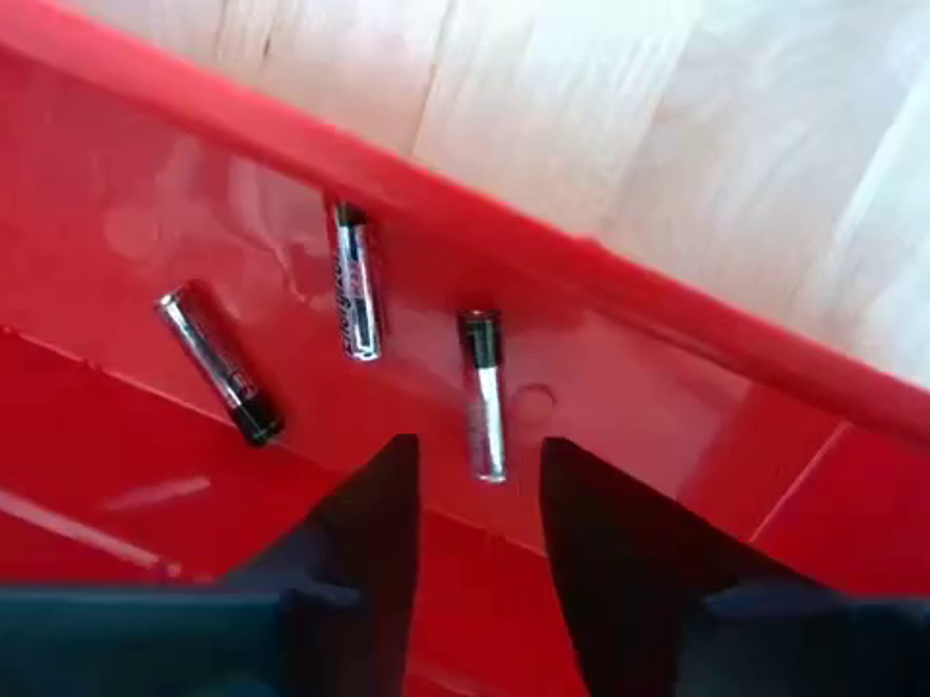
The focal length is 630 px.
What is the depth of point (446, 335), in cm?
15.1
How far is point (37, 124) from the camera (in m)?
0.142
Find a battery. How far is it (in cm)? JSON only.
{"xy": [248, 405], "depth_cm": 15.2}
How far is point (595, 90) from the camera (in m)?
0.130
